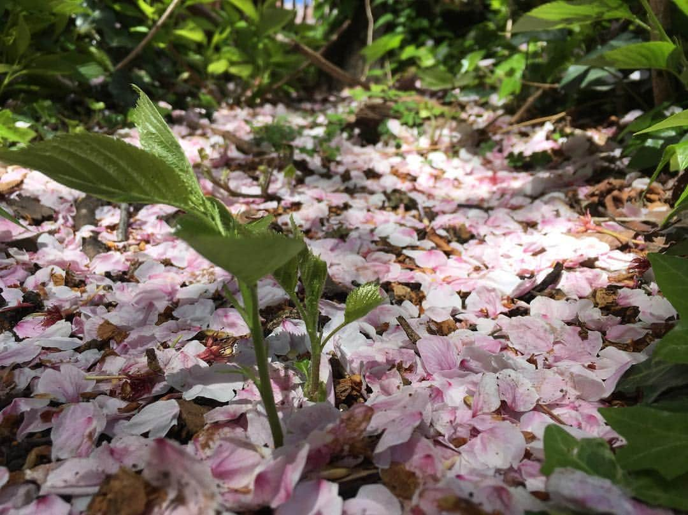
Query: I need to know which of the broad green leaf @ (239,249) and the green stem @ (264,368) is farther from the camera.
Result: green stem
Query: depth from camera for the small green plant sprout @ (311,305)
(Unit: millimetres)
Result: 292
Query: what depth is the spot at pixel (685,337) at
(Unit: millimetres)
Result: 265
